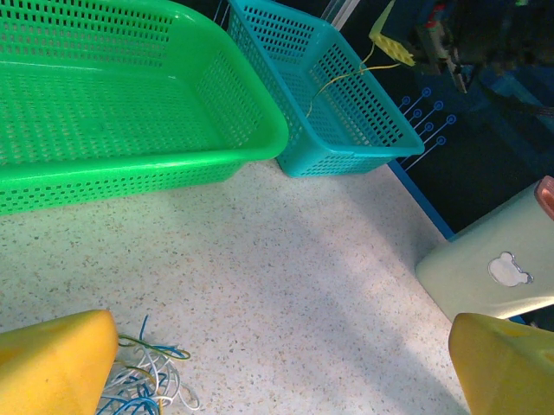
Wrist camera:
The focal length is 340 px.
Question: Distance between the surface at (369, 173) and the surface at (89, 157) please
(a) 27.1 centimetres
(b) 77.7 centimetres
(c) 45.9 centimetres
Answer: (c)

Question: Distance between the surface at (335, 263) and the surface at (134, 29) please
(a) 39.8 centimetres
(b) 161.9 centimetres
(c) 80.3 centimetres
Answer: (a)

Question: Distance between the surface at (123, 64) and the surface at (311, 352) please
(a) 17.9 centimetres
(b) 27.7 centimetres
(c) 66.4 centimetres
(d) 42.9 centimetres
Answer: (d)

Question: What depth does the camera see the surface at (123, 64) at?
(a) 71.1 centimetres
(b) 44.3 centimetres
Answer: (b)

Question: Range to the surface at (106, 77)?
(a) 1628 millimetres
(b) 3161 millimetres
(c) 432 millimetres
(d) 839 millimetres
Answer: (c)

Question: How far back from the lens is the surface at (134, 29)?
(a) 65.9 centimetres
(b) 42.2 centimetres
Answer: (b)

